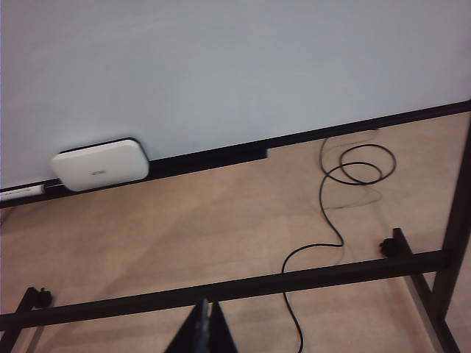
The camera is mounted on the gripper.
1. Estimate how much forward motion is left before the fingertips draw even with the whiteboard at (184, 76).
Still 348 millimetres.
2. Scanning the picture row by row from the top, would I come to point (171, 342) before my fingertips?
Nope.
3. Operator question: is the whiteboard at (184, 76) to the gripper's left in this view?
yep
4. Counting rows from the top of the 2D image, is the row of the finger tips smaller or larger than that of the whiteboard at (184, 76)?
The row number is larger for the finger tips.
